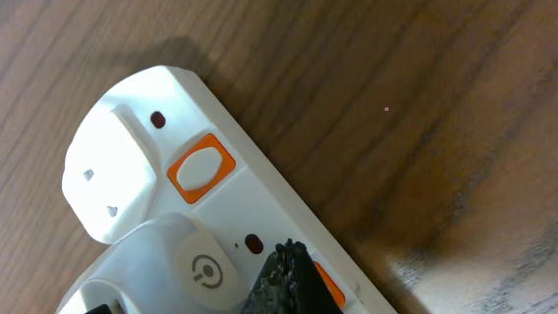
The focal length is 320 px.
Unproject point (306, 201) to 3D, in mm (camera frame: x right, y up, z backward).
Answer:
(10, -16, -117)

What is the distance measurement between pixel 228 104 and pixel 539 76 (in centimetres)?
9.8

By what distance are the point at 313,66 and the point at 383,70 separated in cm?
2.3

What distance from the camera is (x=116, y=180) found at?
0.116 metres

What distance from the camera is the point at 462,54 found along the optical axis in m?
0.093

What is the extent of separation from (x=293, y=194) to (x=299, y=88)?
38 mm

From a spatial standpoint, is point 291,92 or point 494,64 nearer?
point 494,64

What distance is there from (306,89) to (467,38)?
5.0cm

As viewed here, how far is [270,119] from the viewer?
0.120 meters

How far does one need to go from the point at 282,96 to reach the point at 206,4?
0.050 metres

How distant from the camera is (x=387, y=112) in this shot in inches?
4.05

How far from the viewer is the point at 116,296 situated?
0.075 m

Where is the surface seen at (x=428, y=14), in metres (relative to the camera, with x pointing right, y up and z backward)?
(0.045, 0.043, -0.096)

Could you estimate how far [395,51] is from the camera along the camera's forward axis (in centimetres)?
10.0

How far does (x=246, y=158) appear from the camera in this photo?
108mm

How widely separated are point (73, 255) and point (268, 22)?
0.167 meters

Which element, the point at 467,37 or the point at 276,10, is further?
the point at 276,10

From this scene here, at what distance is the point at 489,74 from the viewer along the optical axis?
9.1cm

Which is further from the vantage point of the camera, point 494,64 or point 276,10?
point 276,10

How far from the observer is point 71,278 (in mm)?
179

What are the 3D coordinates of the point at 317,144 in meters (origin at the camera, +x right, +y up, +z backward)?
(0.014, 0.004, -0.113)
